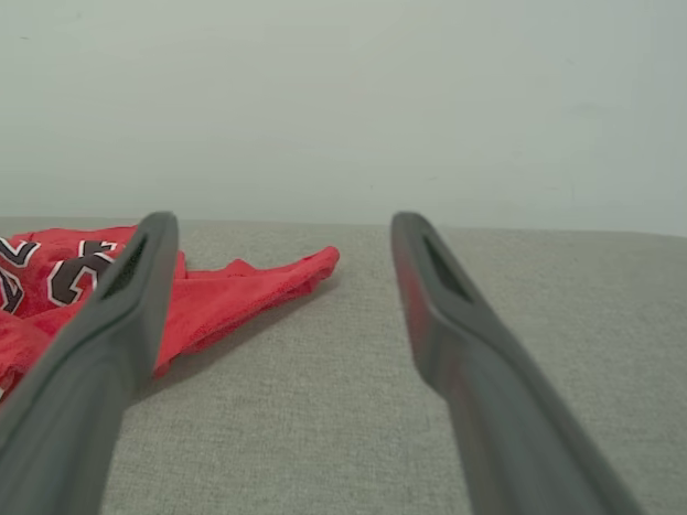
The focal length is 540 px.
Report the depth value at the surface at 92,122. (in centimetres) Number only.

62.0

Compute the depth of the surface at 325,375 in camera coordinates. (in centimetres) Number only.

33.3

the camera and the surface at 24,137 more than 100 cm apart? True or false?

false

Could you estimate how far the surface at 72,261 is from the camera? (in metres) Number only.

0.317

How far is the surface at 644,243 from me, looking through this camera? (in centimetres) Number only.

51.4

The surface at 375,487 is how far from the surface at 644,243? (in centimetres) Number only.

36.9

